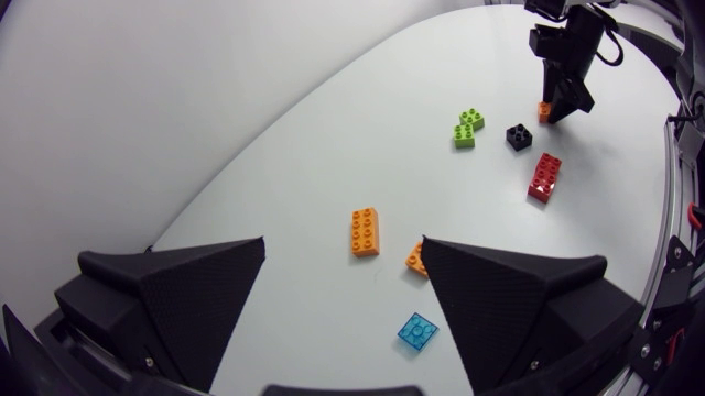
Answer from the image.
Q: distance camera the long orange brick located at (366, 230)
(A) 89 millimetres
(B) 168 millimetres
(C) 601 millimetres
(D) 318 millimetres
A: D
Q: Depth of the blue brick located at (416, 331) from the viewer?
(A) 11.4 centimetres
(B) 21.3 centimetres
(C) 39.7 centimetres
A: B
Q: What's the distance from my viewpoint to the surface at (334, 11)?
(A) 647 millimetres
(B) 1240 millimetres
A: A
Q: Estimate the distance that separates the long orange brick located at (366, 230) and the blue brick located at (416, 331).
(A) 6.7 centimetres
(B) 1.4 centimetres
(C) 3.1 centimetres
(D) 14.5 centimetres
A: D
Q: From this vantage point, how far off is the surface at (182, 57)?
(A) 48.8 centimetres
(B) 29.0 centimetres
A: A
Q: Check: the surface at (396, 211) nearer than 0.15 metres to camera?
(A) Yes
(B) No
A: B
